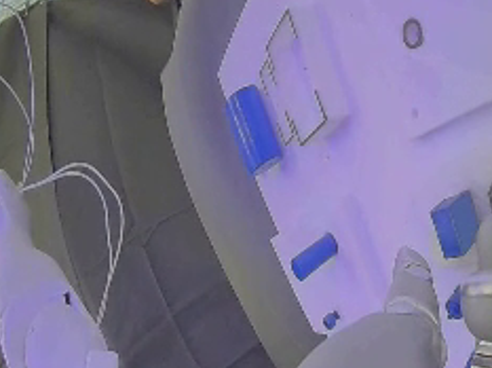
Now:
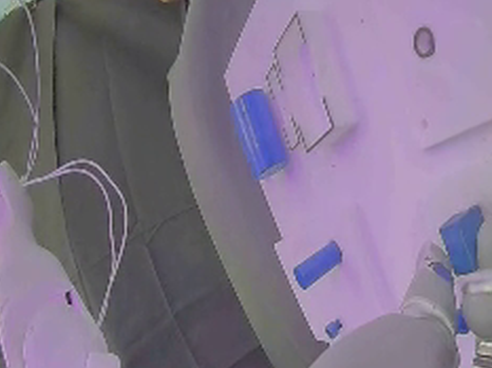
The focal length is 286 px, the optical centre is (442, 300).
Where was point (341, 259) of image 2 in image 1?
[336, 249]
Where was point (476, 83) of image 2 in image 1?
[463, 71]
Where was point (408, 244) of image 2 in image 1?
[402, 232]
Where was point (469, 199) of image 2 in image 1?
[460, 185]
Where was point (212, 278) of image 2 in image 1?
[210, 277]
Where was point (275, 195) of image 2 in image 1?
[270, 190]
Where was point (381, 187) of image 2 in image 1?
[374, 177]
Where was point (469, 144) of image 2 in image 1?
[459, 132]
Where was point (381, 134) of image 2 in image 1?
[373, 125]
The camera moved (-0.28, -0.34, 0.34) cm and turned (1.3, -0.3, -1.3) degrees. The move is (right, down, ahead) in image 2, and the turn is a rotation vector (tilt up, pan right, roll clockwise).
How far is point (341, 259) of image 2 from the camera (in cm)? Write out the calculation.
Same point in image 1: (336, 249)
Lens distortion: too large to triangulate
Depth by eye: about 22.7 cm
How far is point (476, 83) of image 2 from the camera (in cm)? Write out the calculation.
Same point in image 1: (463, 71)
Lens distortion: too large to triangulate
Depth by eye: about 11.4 cm
